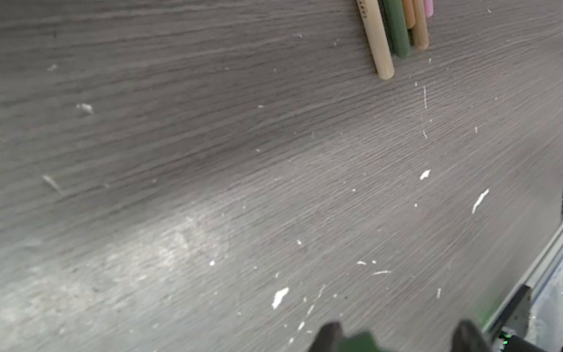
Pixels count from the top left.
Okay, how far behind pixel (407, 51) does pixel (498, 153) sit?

5.5 in behind.

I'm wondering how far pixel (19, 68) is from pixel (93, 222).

Close to 2.2 in.

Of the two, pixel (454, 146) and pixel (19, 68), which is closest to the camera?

Should be pixel (19, 68).

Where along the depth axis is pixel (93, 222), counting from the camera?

The camera is 7.0 in from pixel (93, 222).

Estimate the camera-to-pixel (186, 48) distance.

7.0 in, roughly.

